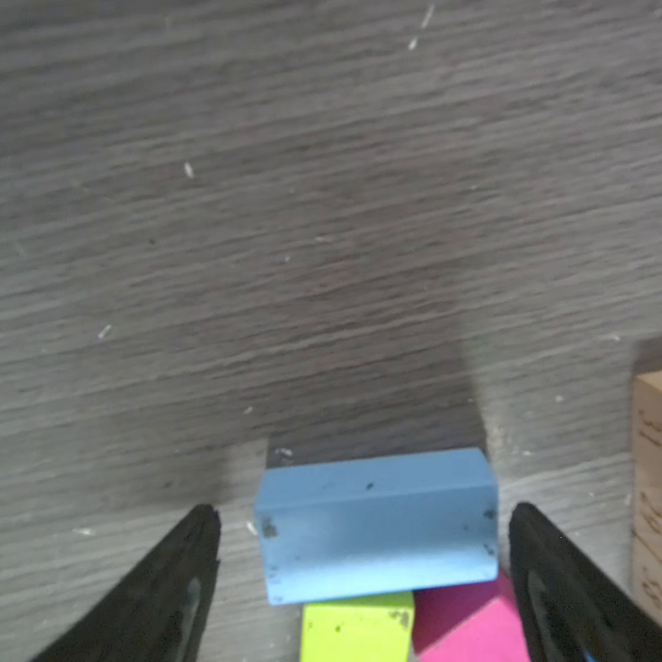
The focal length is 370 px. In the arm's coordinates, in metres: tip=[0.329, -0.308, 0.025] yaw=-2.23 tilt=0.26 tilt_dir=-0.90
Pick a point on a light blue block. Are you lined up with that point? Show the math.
Light blue block: at (375, 522)
Spot straight below the gripper: (355, 529)
Offset right in the image ~ 0.005 m
Offset up in the image ~ 0.004 m
Image right, in the arm's axes = (cos(yaw), sin(yaw)) = (cos(-2.23), sin(-2.23)) = (-0.612, -0.790)
Image up, in the arm's axes = (-sin(yaw), cos(yaw)) = (0.790, -0.612)
Move = offset right * image right + offset up * image up = 0.005 * (-0.612, -0.790) + 0.004 * (0.790, -0.612) = (0.000, -0.006) m
New position = tip + move = (0.329, -0.308) + (0.000, -0.006) = (0.329, -0.314) m
Distance to move = sqrt(0.000**2 + (-0.006)**2) = 0.006 m
Lined up (within 0.02 m)? 0.006 < 0.02, so yes
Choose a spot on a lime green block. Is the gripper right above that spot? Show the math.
Lime green block: at (356, 627)
Spot straight below the gripper: (355, 529)
Offset right in the image ~ 0.000 m
Offset up in the image ~ -0.028 m
Image right, in the arm's axes = (cos(yaw), sin(yaw)) = (cos(-2.23), sin(-2.23)) = (-0.612, -0.790)
Image up, in the arm's axes = (-sin(yaw), cos(yaw)) = (0.790, -0.612)
Move = offset right * image right + offset up * image up = 0.000 * (-0.612, -0.790) + (-0.028) * (0.790, -0.612) = (-0.022, 0.017) m
New position = tip + move = (0.329, -0.308) + (-0.022, 0.017) = (0.307, -0.291) m
Distance to move = sqrt((-0.022)**2 + 0.017**2) = 0.028 m
Lined up (within 0.02 m)? 0.028 >= 0.02, so no
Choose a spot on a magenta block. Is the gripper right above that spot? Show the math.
Magenta block: at (464, 627)
Spot straight below the gripper: (355, 529)
Offset right in the image ~ 0.029 m
Offset up in the image ~ -0.029 m
Image right, in the arm's axes = (cos(yaw), sin(yaw)) = (cos(-2.23), sin(-2.23)) = (-0.612, -0.790)
Image up, in the arm's axes = (-sin(yaw), cos(yaw)) = (0.790, -0.612)
Move = offset right * image right + offset up * image up = 0.029 * (-0.612, -0.790) + (-0.029) * (0.790, -0.612) = (-0.041, -0.005) m
New position = tip + move = (0.329, -0.308) + (-0.041, -0.005) = (0.288, -0.313) m
Distance to move = sqrt((-0.041)**2 + (-0.005)**2) = 0.041 m
Lined up (within 0.02 m)? 0.041 >= 0.02, so no
